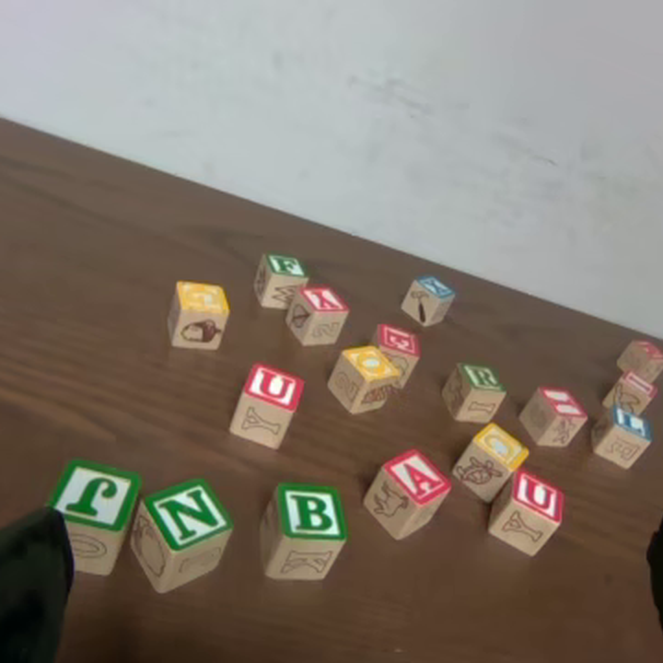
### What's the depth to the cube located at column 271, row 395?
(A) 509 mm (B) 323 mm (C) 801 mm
B

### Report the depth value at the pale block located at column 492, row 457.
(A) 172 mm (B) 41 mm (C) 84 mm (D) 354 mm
D

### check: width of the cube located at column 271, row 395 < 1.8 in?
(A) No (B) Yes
B

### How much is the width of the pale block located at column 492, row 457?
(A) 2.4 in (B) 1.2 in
B

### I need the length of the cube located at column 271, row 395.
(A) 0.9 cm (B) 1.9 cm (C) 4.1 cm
C

